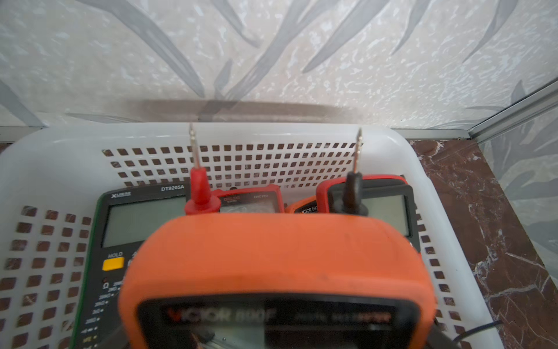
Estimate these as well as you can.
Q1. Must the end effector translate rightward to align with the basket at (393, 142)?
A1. Yes

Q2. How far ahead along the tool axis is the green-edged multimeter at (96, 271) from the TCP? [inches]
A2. 1.4 inches

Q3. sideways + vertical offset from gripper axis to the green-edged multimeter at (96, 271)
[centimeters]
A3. 13.4 centimeters left; 3.8 centimeters down

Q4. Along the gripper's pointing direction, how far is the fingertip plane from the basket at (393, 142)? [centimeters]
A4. 14.9 centimeters

